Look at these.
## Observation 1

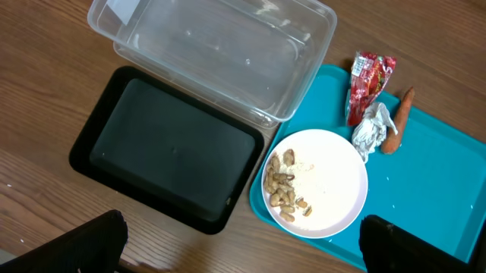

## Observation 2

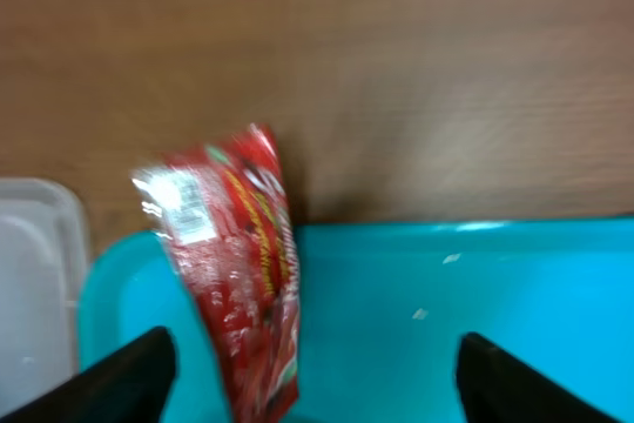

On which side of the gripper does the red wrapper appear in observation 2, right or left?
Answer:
left
